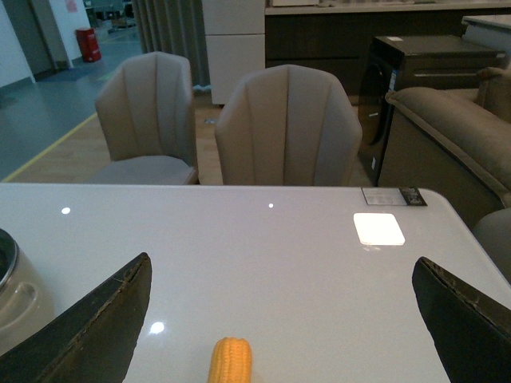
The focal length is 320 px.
the corn at pixel (230, 361) L/R:
Left
